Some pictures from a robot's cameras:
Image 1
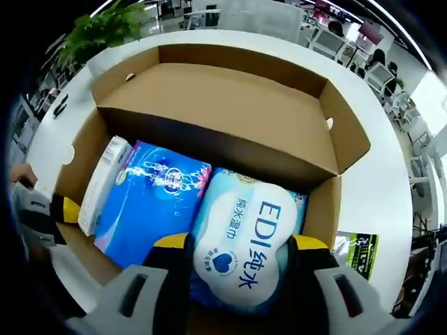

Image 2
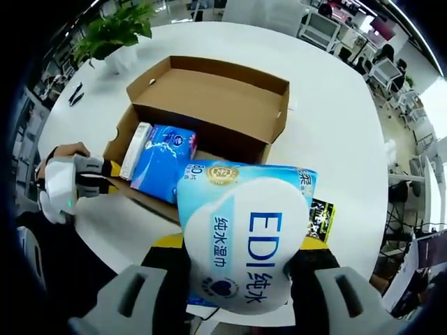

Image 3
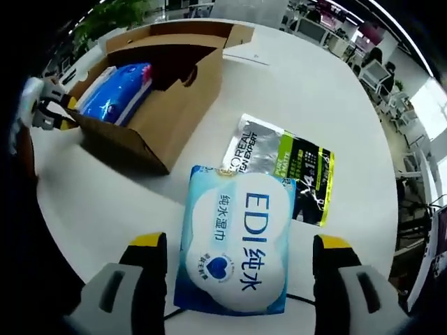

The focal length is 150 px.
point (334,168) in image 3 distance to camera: 7.8 inches
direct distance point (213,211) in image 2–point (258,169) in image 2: 1.3 inches
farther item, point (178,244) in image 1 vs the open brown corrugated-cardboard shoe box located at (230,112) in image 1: the open brown corrugated-cardboard shoe box located at (230,112) in image 1
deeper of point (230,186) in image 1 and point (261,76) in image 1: point (261,76) in image 1
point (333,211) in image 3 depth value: 6.8 inches
